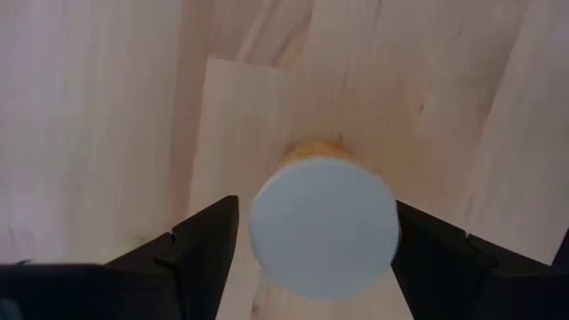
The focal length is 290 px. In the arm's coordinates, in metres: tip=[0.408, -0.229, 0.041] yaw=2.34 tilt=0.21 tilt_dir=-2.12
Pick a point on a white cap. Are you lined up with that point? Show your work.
White cap: at (321, 226)
Going straight down, the gripper lands at: (313, 212)
Gap right in the image ~ 0.002 m
Gap up in the image ~ 0.004 m
Image right, in the arm's axes = (cos(yaw), sin(yaw)) = (cos(2.34), sin(2.34)) = (-0.696, 0.718)
Image up, in the arm's axes = (-sin(yaw), cos(yaw)) = (-0.718, -0.696)
Move = gap right * image right + gap up * image up = 0.002 * (-0.696, 0.718) + 0.004 * (-0.718, -0.696) = (-0.004, -0.001) m
Target = tip + move = (0.408, -0.229) + (-0.004, -0.001) = (0.404, -0.230) m
Length of the move = sqrt((-0.004)**2 + (-0.001)**2) = 0.004 m
Lined up (within 0.02 m)? 0.004 < 0.02, so yes
